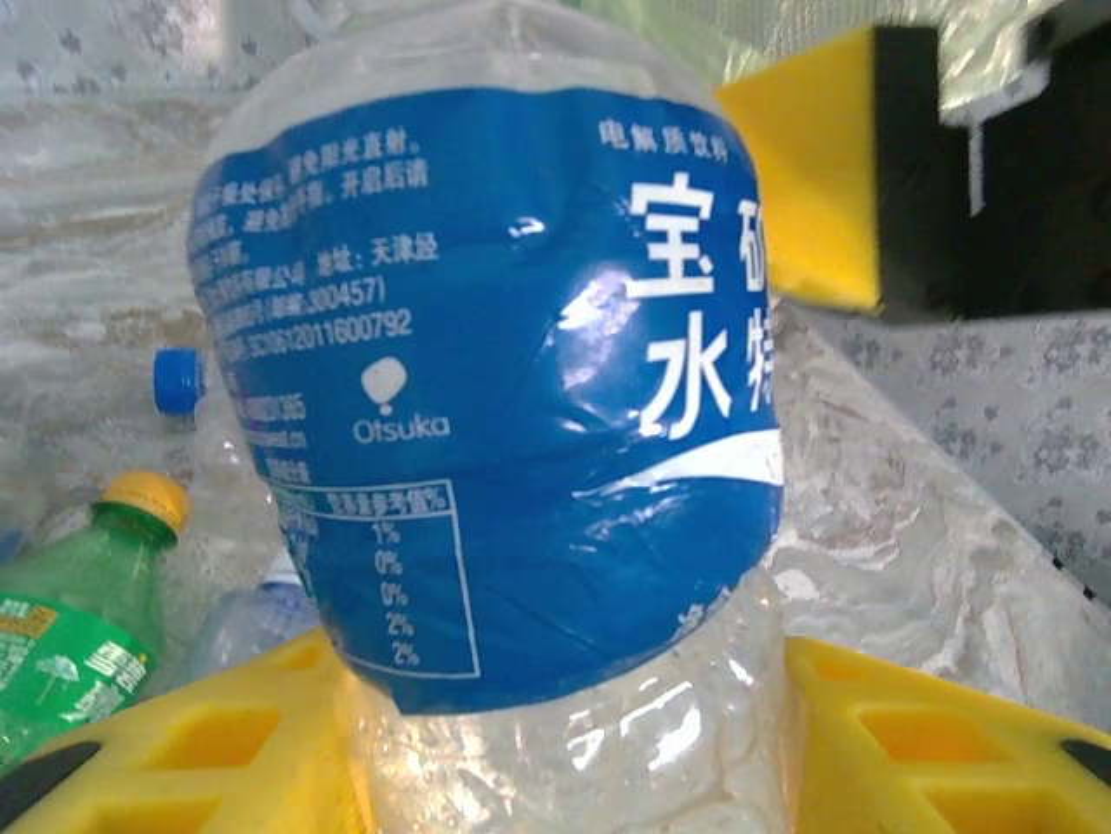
If the robot picked up the green bottle, it would carry it to the blue label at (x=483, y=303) by moving it to the right in the frame.
The green bottle is the target; the vertical direction the blue label needs to travel in the image is down.
Pushing the green bottle to the blue label moves it, in depth from the camera, closer
